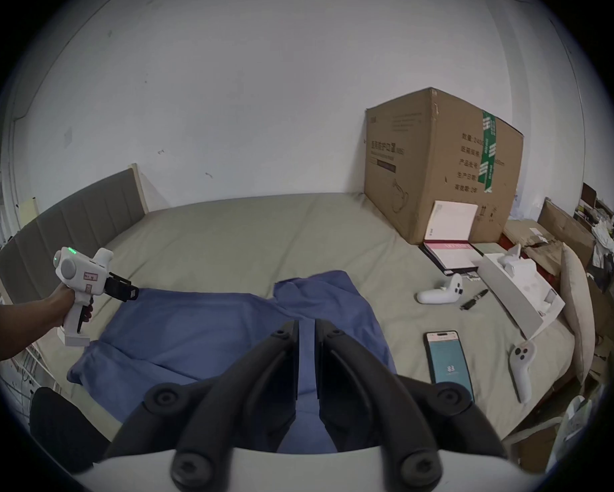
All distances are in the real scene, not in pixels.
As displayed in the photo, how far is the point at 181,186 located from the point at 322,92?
102.2cm

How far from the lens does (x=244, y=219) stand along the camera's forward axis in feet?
2.532

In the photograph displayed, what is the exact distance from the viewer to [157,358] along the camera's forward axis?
0.241 metres

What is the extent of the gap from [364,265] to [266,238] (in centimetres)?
32.7

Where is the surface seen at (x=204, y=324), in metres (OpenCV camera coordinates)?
(-0.205, 0.158, 0.324)

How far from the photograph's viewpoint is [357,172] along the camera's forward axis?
1.035 metres

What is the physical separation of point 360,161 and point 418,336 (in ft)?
3.191

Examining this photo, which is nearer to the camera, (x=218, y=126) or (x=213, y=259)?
(x=213, y=259)

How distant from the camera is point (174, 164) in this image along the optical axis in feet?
3.071

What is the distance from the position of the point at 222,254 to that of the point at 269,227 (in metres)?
0.211

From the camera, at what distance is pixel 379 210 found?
826 millimetres

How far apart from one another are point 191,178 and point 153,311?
94.4 cm

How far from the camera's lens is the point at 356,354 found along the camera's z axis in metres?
0.072

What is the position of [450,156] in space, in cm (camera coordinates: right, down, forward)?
(42.4, -26.1, 41.4)

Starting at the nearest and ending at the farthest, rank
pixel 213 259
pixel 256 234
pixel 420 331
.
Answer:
1. pixel 420 331
2. pixel 213 259
3. pixel 256 234

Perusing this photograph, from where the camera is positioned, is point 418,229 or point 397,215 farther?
point 397,215

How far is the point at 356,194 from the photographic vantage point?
3.437 feet

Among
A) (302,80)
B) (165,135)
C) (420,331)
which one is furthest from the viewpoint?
(165,135)

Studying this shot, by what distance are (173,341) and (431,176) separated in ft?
2.478

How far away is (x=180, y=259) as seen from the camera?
0.528 metres

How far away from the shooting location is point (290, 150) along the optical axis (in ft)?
3.154

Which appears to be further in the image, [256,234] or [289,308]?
[256,234]

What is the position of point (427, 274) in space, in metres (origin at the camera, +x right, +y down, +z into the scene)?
(0.322, 0.077, 0.440)
